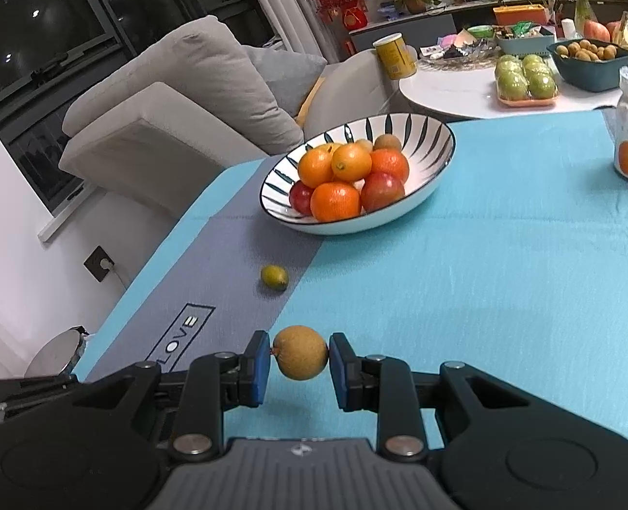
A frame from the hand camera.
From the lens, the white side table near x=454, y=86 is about 71.3 centimeters away.
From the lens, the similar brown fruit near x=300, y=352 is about 13.0 centimeters away.
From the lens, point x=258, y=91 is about 59.8 centimeters away.
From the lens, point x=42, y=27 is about 80.1 centimeters away.
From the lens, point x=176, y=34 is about 49.1 centimeters away.
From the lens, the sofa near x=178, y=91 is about 53.8 centimeters away.
